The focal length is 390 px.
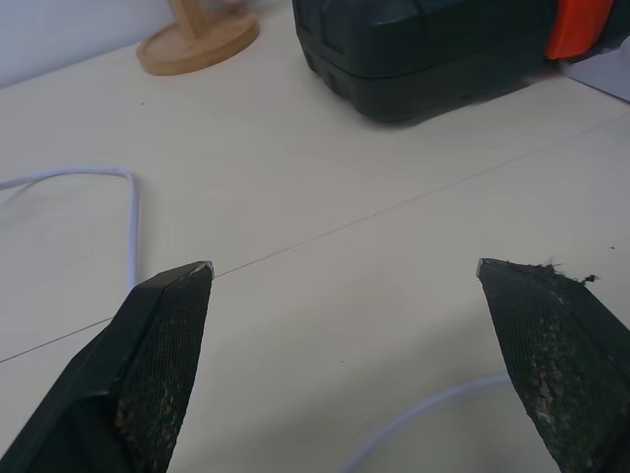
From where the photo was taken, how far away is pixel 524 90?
9.94 inches

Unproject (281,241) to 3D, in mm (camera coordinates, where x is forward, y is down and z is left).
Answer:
(199, 2, 17)

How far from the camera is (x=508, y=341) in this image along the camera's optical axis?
8.8cm

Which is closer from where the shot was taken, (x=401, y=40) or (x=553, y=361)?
(x=553, y=361)

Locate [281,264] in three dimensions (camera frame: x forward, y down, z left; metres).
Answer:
(0.187, 0.013, 0.016)

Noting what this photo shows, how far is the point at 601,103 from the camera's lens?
22.8 centimetres

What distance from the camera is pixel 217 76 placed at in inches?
14.88

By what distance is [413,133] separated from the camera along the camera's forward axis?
0.801ft

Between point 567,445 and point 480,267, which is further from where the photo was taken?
point 480,267

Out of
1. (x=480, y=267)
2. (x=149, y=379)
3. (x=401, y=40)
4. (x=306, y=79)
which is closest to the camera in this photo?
(x=149, y=379)

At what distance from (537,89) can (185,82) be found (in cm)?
31.1

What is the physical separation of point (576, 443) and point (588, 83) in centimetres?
25.5

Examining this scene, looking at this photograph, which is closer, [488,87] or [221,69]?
[488,87]

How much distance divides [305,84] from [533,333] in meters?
0.29

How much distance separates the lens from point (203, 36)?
0.43m

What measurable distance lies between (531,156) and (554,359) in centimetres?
16.9

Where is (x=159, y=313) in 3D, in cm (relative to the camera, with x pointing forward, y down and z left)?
(7.0, 1.4, 2.8)

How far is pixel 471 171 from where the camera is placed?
21.0 centimetres

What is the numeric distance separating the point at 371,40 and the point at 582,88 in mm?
141

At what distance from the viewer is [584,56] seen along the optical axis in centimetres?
25.3

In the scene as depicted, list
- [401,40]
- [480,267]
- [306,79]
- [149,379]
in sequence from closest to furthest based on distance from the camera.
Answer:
[149,379]
[480,267]
[401,40]
[306,79]

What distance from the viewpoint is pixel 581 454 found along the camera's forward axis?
0.07m

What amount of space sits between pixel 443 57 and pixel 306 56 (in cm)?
11.9
